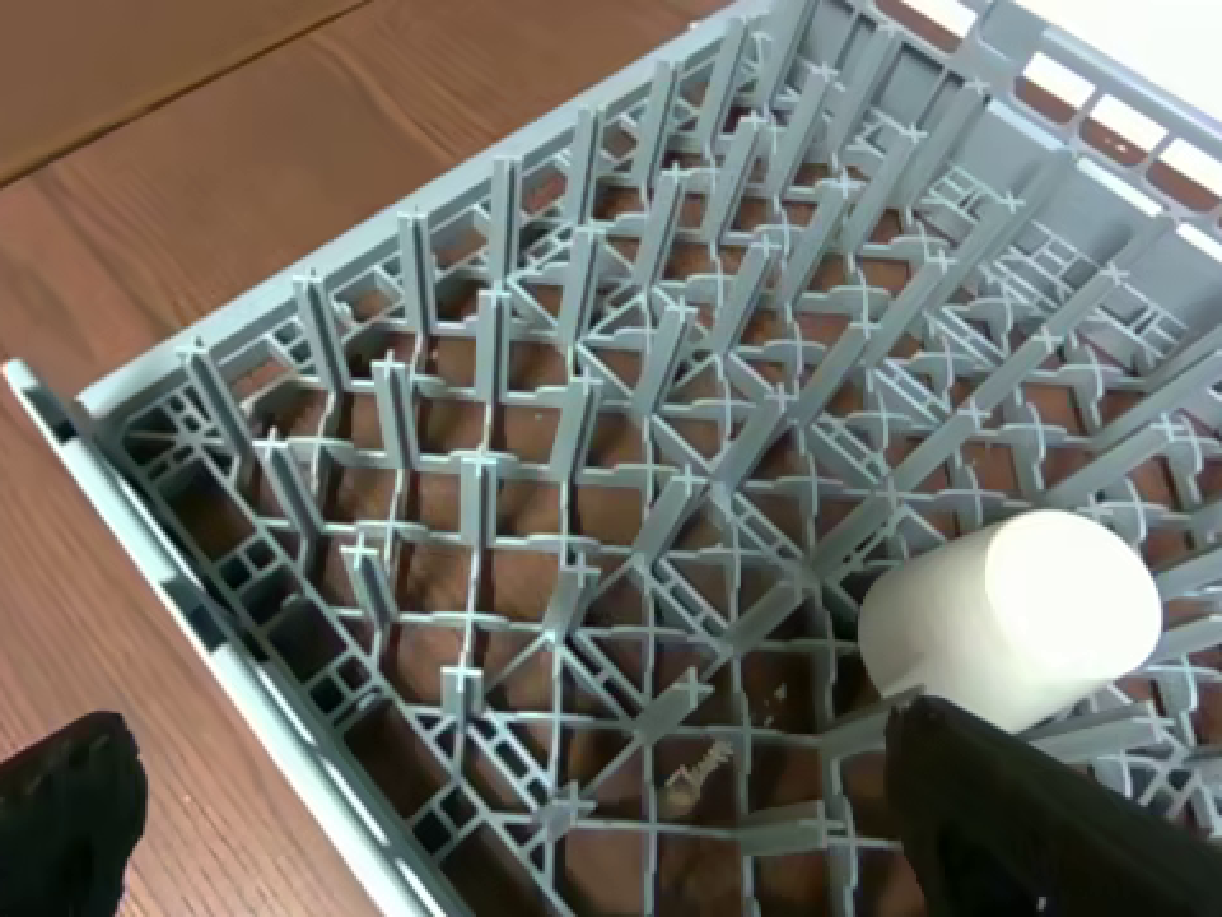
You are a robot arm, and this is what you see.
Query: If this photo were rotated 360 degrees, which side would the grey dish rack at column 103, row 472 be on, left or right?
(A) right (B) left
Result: B
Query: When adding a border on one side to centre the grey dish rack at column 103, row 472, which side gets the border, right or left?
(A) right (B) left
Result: B
